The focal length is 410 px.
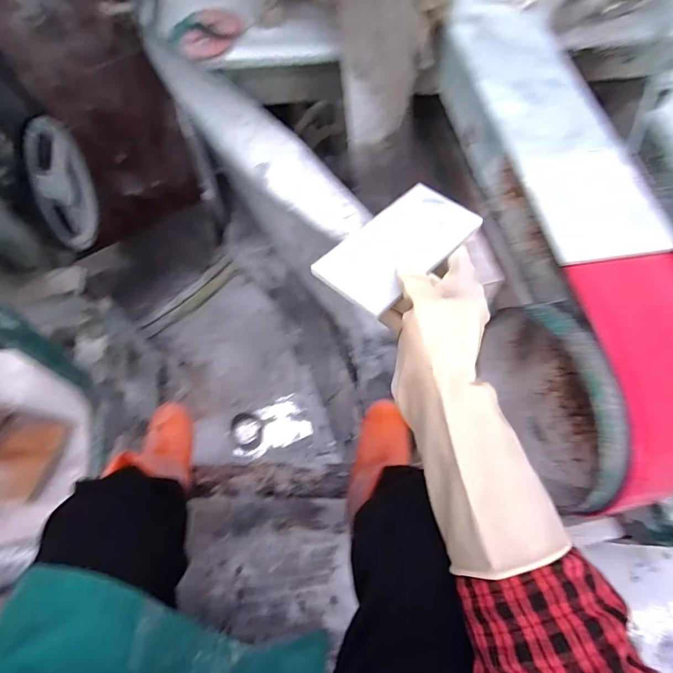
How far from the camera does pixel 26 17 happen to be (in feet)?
2.336

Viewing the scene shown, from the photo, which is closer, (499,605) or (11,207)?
(499,605)

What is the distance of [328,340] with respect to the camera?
1034 millimetres

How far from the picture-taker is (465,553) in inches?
9.84

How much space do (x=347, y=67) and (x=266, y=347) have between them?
74.7 cm

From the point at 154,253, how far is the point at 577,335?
117.4 cm

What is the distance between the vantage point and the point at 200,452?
105.8 cm

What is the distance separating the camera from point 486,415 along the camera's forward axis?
0.268m

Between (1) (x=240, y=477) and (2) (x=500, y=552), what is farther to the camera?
(1) (x=240, y=477)

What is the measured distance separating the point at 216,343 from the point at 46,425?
527 millimetres

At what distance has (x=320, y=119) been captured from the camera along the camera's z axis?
1.248 m

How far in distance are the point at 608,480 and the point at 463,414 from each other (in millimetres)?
286

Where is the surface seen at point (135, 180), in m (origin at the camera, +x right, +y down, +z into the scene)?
(-0.569, -0.442, 1.165)

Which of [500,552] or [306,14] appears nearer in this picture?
[500,552]

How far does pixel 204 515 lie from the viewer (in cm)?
97.0

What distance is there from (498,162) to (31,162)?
2.127 feet

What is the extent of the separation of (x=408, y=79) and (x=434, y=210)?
0.390m

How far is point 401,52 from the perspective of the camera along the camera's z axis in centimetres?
60.9

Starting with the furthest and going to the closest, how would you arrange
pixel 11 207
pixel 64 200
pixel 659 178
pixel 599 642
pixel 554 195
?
pixel 659 178 > pixel 64 200 > pixel 11 207 > pixel 554 195 > pixel 599 642

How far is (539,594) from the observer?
8.82 inches

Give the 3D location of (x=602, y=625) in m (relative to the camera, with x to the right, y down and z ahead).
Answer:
(0.139, 0.151, 0.215)

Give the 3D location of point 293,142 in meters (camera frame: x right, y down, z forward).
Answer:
(-0.064, -0.292, 0.619)

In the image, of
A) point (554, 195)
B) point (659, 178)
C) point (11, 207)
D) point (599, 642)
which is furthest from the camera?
point (659, 178)
